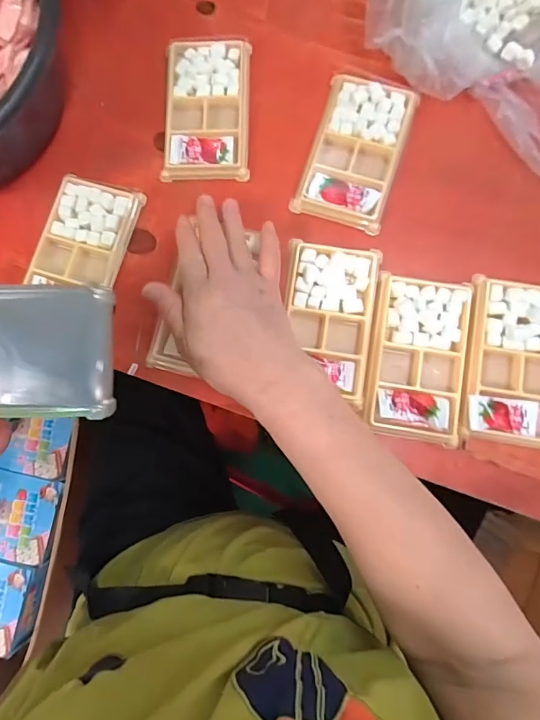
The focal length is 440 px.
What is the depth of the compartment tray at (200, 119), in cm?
40.9
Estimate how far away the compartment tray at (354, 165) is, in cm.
39.3
